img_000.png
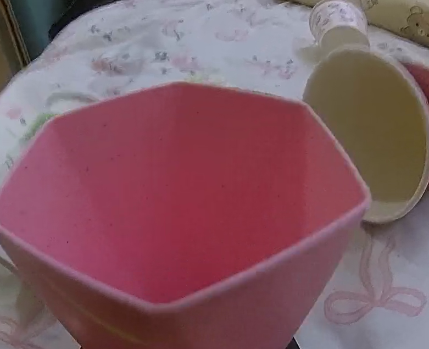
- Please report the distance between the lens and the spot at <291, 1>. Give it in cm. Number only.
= 56.1
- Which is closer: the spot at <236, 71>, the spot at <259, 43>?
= spot at <236, 71>
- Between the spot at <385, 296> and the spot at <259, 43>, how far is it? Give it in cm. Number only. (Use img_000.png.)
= 33.0
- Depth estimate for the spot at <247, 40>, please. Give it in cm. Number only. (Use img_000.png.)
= 39.6
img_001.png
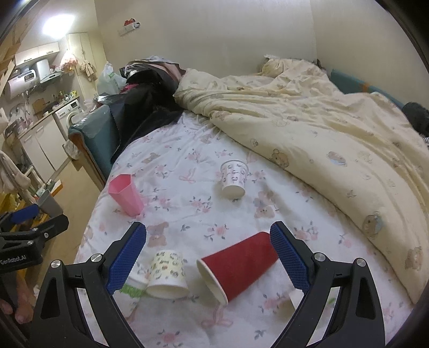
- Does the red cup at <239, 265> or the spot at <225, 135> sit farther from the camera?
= spot at <225, 135>
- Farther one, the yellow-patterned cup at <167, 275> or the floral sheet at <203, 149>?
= floral sheet
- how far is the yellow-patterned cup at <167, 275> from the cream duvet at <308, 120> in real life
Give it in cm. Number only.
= 61.2
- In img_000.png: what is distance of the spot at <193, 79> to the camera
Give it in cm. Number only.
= 31.5
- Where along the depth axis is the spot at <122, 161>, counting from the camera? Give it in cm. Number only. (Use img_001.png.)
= 52.4
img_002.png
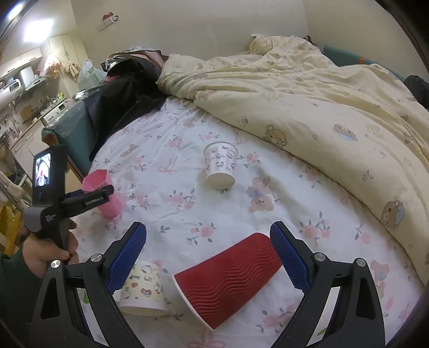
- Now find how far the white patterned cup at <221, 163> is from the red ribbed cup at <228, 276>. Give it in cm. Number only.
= 18.7
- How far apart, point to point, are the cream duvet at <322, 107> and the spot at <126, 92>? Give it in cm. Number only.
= 83.0
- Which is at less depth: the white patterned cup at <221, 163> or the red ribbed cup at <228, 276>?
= red ribbed cup
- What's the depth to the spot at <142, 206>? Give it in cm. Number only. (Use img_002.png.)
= 31.6
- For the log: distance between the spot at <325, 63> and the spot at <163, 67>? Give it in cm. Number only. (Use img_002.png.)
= 95.3
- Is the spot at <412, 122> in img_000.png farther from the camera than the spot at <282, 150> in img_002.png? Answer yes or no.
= no
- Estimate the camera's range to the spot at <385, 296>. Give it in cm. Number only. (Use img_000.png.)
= 13.3
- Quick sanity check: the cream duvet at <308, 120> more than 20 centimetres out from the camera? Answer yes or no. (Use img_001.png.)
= yes
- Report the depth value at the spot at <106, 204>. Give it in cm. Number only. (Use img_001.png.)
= 38.7
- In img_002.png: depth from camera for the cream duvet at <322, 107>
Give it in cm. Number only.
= 30.0
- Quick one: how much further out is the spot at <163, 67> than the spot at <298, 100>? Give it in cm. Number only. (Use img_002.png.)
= 52.6
